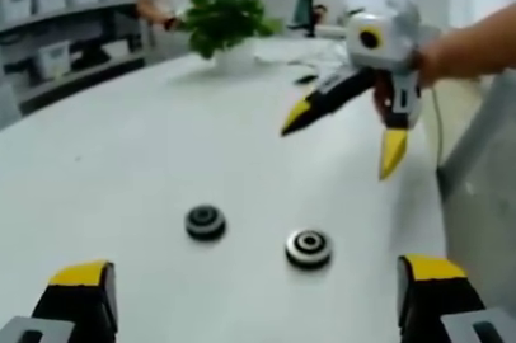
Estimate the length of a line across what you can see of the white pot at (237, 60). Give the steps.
Actual size ~ 14.0 cm
Edges: (216, 67), (253, 53)
Size in the image = sqrt((253 - 216)**2 + (67 - 53)**2) = 40 px
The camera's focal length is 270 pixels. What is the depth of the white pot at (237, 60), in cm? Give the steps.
Distance from the camera = focal length * actual size / size in the image = 270 * 14.0 / 40 = 94.5 cm
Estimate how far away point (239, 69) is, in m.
0.92
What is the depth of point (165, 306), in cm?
19.1
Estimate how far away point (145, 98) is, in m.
0.75
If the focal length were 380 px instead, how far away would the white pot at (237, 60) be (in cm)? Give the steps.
Distance from the camera = focal length * actual size / size in the image = 380 * 14.0 / 40 = 133.0 cm
